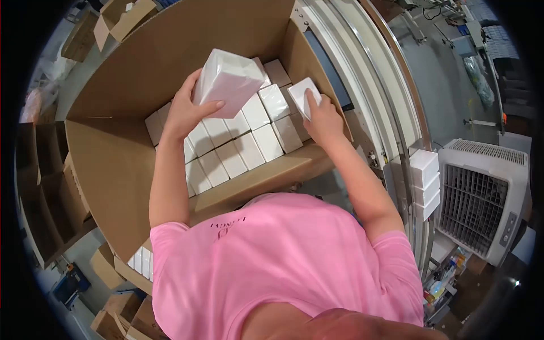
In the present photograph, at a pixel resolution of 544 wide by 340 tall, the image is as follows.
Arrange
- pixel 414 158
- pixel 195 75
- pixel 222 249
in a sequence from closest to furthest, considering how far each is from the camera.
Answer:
pixel 222 249, pixel 195 75, pixel 414 158

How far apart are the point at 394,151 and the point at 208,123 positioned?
0.778m

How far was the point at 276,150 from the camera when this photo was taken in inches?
23.44

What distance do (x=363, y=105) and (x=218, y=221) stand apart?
0.463 meters

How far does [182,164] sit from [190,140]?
299 millimetres

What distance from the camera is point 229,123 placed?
0.554m

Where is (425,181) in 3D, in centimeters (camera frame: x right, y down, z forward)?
(46.0, 3.7, 40.5)

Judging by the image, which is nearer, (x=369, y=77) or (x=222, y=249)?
(x=222, y=249)

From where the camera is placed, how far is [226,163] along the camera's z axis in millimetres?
583

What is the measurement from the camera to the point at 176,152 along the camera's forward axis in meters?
0.264

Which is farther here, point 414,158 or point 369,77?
point 414,158

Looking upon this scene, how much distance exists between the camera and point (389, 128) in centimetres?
42.5

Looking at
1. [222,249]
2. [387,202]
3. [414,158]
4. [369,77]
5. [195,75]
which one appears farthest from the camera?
[414,158]

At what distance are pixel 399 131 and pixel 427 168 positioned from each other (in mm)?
169

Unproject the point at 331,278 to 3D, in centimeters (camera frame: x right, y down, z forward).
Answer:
(6.3, 13.0, 17.3)

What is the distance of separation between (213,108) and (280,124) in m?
0.318

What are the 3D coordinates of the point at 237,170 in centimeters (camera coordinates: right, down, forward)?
(-14.8, 0.1, 59.4)

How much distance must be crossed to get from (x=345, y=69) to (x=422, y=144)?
1.349ft

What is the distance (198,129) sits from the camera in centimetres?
54.5

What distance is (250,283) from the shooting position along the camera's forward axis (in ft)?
0.551

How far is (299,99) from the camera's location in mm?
411

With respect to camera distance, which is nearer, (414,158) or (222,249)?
(222,249)

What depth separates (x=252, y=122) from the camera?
0.562 m
